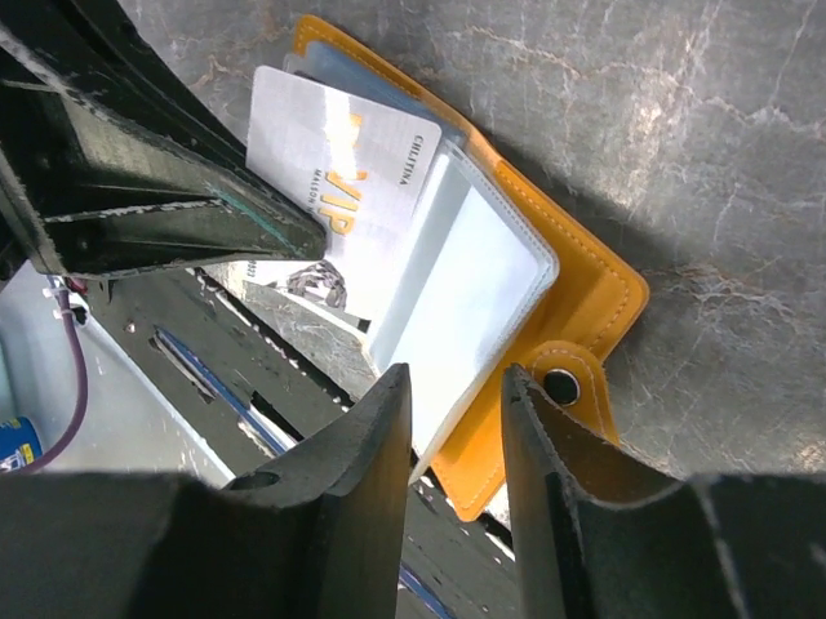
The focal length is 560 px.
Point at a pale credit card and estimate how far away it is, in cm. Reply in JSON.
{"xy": [341, 151], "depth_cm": 16.8}
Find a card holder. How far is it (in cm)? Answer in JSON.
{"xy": [591, 306], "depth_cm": 14.9}
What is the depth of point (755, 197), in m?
0.13
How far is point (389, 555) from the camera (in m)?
0.10
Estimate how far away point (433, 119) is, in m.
0.17
